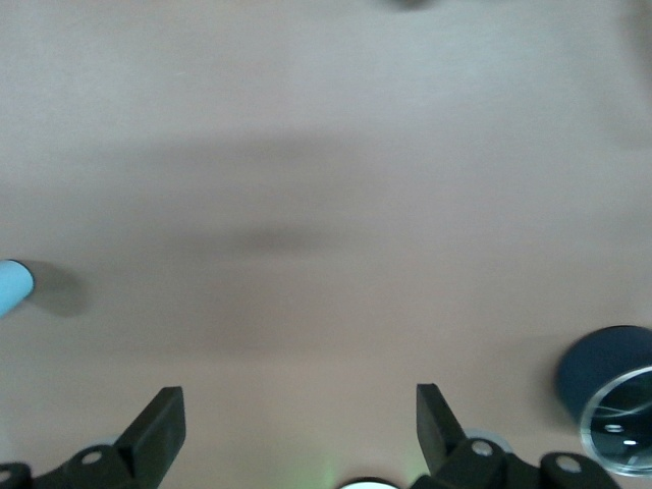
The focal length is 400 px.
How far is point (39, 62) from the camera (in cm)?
45.4
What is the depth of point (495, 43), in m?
0.414
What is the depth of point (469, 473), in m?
0.094
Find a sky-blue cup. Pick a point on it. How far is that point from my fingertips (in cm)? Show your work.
Where the fingertips would meet: pixel (302, 389), depth ≈ 16.4 cm
Sky-blue cup: pixel (12, 287), depth ≈ 51.1 cm
Ahead = object depth − fingertip depth = 51.1 − 16.4 = 34.7 cm
Right of the fingertips ≈ -40.3 cm
Down from the fingertips ≈ -0.5 cm
Distance = √(ahead² + right² + down²) = √(34.7² + (-40.3)² + (-0.5)²) = 53.2 cm
